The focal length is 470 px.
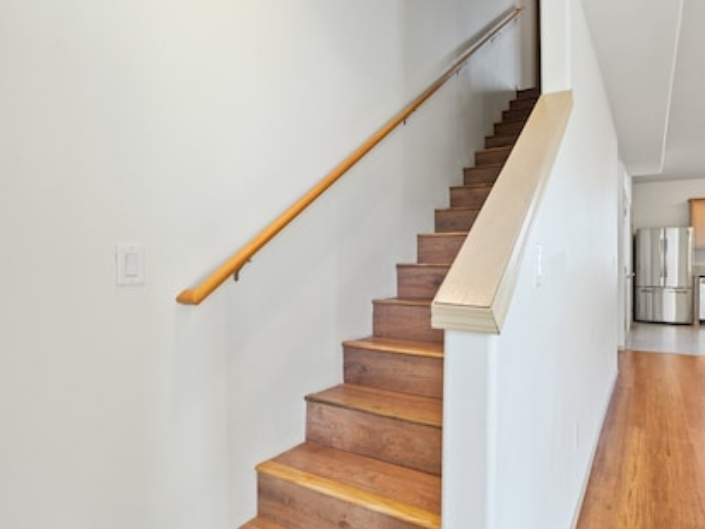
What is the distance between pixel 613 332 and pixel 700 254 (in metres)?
5.06

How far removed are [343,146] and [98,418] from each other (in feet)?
4.61

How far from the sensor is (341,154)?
2.19 meters

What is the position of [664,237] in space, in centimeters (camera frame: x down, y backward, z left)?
(-45, -707, -514)

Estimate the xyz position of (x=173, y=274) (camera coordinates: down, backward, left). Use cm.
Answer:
(3, -155, 53)

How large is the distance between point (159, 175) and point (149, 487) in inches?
35.8

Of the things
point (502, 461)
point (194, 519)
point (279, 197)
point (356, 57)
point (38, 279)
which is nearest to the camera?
point (502, 461)

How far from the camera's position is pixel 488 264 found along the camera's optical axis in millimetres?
970

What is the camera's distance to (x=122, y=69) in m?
1.42

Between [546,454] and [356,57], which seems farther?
[356,57]

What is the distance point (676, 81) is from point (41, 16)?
399cm

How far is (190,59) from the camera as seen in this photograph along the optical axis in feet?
5.20

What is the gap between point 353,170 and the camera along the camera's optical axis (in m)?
2.28

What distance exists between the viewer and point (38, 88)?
4.19ft

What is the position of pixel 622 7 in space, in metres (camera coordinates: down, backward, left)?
(-1.12, -1.90, -1.18)

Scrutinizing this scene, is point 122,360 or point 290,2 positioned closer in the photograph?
point 122,360

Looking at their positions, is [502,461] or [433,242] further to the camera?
[433,242]

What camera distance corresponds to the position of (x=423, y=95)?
8.80 ft

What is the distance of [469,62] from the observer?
3.35 m

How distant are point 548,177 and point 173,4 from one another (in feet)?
4.06

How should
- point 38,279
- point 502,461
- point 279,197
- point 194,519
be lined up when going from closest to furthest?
point 502,461 < point 38,279 < point 194,519 < point 279,197

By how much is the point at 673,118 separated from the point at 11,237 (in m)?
5.21

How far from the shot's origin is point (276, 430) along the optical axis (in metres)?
1.87
